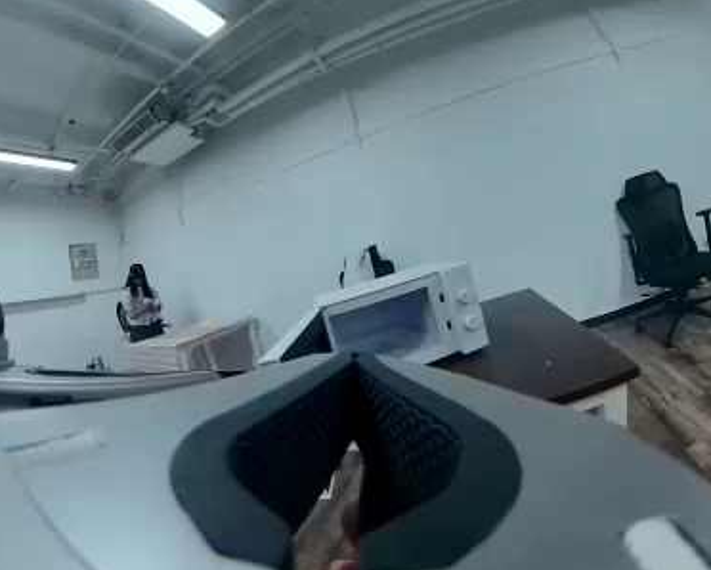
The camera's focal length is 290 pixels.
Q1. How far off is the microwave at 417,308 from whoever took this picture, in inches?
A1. 37.0in

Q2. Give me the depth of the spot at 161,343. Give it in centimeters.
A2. 258.1cm

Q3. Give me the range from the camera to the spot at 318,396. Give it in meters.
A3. 0.094m

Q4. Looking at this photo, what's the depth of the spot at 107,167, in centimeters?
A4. 326.9cm

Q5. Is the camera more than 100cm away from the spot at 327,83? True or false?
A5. true

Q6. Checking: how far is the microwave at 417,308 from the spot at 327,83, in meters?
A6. 2.657m

